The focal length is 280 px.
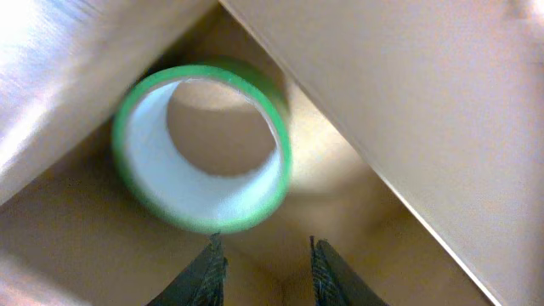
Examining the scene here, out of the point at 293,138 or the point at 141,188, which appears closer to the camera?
the point at 141,188

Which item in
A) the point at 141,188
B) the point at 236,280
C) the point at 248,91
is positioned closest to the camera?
the point at 248,91

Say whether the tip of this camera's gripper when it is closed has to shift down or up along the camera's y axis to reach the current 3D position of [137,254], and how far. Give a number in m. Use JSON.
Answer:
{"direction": "down", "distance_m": 0.026}

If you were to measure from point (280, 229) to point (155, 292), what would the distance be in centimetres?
9.5

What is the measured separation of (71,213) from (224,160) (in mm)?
91

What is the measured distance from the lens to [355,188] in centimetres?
19.1

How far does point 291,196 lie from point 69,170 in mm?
140

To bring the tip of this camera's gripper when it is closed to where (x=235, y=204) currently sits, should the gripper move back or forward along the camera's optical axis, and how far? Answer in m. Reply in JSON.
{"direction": "forward", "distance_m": 0.078}

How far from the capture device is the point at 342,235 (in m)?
0.210

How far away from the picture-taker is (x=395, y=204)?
19.5 centimetres

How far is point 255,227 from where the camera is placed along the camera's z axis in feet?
0.695

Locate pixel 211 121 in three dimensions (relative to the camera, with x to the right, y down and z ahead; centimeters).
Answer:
(-3.7, -2.0, 17.6)

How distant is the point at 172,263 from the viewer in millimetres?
176

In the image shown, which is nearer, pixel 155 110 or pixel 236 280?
pixel 155 110

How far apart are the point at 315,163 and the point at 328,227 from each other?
0.181 ft

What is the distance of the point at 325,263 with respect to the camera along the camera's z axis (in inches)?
2.90

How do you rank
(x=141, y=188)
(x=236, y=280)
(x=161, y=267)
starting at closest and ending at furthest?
1. (x=141, y=188)
2. (x=161, y=267)
3. (x=236, y=280)

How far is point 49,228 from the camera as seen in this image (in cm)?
13.5

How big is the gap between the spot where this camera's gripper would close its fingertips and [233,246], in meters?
0.136

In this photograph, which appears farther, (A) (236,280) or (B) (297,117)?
(A) (236,280)

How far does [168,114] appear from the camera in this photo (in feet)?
0.576

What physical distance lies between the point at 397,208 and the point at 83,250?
195 mm

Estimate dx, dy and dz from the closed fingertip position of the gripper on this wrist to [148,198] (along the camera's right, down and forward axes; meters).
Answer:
(-0.067, -0.009, 0.058)

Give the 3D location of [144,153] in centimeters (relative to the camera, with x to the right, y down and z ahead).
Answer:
(-7.1, 0.1, 15.5)

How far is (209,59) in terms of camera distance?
0.161 m

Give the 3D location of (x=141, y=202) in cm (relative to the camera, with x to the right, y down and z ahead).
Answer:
(-8.8, 3.5, 18.9)
